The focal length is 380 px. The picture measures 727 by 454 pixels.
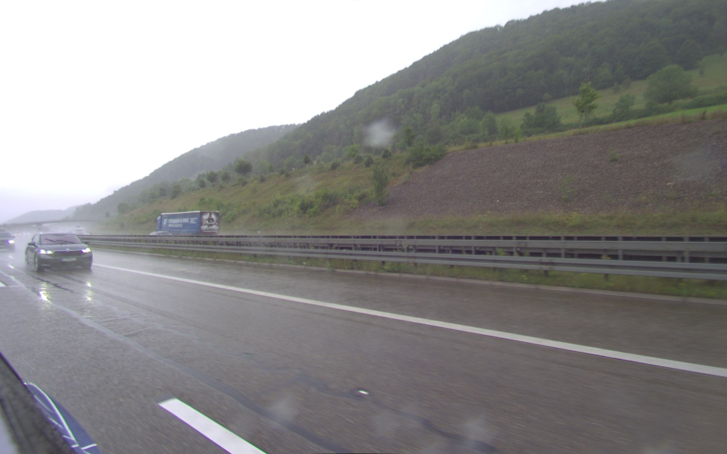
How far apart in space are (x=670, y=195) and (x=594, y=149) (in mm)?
14402

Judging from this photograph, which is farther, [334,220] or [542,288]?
[334,220]

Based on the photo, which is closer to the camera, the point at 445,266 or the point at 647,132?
the point at 445,266

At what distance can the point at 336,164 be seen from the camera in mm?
78557

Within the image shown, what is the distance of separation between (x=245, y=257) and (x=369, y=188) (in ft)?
129

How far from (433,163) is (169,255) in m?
43.0

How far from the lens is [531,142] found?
50.6 m

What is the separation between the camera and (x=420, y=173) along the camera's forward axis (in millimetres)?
56326

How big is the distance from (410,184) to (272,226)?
21648 mm

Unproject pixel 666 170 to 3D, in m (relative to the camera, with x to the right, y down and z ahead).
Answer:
(26.45, -4.64, 32.32)

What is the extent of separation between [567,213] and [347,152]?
54.4m

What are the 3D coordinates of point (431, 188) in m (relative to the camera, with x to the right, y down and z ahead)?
(9.47, -4.60, 48.35)

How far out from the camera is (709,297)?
24.5ft

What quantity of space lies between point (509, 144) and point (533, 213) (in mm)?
23195

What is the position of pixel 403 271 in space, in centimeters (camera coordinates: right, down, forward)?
(150, 146, 1236)

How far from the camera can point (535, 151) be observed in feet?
155

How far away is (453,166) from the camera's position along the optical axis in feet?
174

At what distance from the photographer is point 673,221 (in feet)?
83.8

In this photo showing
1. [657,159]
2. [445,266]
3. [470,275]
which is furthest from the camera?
[657,159]

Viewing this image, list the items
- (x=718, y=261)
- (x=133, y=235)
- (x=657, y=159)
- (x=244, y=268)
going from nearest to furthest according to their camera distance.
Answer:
(x=718, y=261) → (x=244, y=268) → (x=133, y=235) → (x=657, y=159)

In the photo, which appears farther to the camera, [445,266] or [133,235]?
[133,235]

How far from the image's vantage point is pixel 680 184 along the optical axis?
29592mm

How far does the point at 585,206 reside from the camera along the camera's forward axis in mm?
31634
